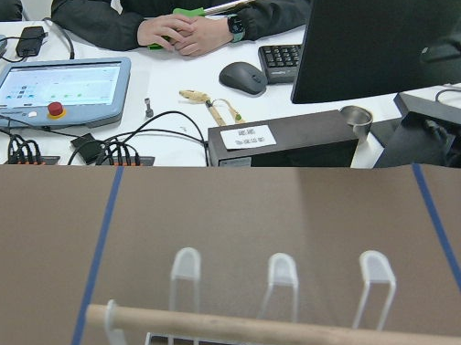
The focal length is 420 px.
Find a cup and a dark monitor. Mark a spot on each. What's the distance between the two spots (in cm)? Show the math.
Cup: pixel (358, 118), depth ≈ 73.3 cm
Dark monitor: pixel (382, 36), depth ≈ 55.7 cm
Difference in the image plane ≈ 10.1 cm
Depth difference = 73.3 − 55.7 = 17.6 cm
Straight-line distance = √(difference in the image plane² + depth difference²) = √(10.1² + 17.6²) = 20.3 cm
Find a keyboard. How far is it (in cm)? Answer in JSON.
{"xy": [279, 59], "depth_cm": 93.7}
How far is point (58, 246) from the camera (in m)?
0.52
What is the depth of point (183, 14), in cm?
102.2
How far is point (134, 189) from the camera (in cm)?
57.3
